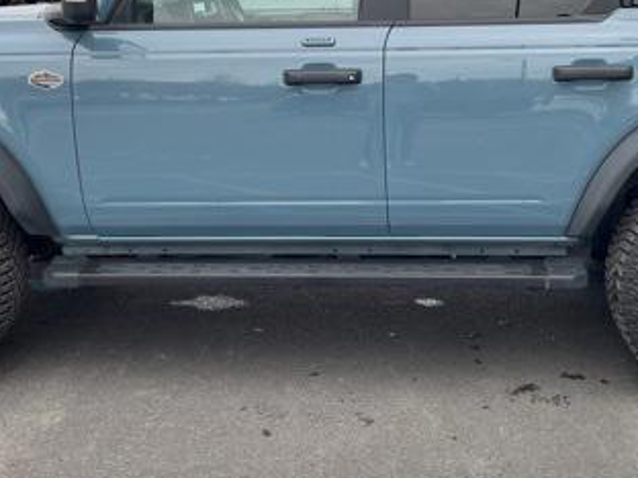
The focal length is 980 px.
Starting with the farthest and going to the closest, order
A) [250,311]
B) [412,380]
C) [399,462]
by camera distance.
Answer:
[250,311] → [412,380] → [399,462]

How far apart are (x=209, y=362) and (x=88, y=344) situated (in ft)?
1.95

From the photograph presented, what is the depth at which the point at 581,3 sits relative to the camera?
345 cm

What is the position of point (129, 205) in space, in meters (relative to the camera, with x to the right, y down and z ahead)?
(-0.70, -0.13, 3.68)

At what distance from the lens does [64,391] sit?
3.87 metres

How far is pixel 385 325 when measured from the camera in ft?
14.7

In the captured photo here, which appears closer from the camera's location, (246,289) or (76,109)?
(76,109)

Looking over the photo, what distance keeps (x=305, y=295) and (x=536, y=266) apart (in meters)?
1.54

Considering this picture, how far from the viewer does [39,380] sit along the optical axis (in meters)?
3.97

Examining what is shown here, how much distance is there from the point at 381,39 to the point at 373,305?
1.64m

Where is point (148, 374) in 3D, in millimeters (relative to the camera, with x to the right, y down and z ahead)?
(-675, 534, 4002)

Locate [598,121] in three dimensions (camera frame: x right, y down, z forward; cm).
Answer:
(98, -41, 340)

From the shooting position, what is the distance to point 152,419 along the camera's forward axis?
11.8ft

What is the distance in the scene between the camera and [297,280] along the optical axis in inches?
143

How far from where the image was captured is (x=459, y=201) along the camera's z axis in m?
3.55

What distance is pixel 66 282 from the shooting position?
12.3ft

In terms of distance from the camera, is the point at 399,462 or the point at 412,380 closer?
the point at 399,462

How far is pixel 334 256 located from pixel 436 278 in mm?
431

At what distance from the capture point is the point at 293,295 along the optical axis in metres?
4.91

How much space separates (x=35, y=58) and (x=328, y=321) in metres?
1.78

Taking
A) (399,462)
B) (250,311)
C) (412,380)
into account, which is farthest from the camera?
(250,311)

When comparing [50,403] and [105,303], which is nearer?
[50,403]

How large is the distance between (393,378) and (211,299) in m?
1.26
